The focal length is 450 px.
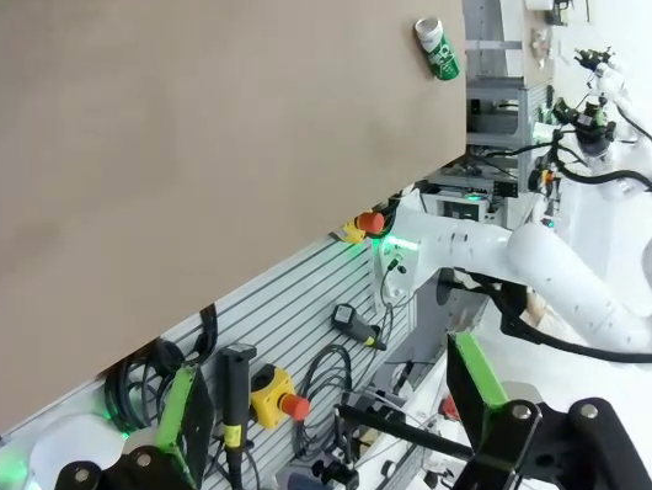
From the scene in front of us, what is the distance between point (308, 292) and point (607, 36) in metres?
3.985

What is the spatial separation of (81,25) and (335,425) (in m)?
0.895

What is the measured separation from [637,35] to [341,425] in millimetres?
4091

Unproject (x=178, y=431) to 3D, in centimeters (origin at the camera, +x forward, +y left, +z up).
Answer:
(10.6, 3.8, -4.9)

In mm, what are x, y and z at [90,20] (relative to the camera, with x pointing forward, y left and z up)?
(302, 195, 187)

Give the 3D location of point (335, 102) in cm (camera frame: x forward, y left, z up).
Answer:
(59.0, -1.3, 19.4)

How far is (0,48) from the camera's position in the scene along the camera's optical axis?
247 millimetres

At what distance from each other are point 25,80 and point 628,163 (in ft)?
3.620

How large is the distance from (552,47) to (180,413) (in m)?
3.235

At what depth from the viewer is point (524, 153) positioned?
2.364 m

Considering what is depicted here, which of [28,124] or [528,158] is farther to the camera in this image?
[528,158]

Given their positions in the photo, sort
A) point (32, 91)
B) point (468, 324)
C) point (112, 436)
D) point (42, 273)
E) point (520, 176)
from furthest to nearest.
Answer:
point (468, 324) → point (520, 176) → point (112, 436) → point (42, 273) → point (32, 91)

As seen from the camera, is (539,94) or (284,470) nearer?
(284,470)

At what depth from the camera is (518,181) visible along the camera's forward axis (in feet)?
8.300

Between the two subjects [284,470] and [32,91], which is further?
[284,470]

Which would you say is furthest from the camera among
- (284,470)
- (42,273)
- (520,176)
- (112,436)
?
(520,176)

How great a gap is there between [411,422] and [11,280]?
3.322 feet

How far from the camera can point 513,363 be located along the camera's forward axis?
3.283 m

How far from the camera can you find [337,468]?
34.47 inches

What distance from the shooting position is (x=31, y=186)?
0.967ft

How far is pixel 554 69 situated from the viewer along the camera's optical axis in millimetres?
2626

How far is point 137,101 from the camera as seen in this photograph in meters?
0.358

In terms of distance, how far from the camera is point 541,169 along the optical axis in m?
2.541
